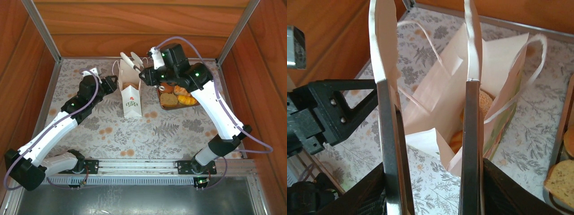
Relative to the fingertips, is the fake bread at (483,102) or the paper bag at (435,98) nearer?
paper bag
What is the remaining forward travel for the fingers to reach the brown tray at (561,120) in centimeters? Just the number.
28.0
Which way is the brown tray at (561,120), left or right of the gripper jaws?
right
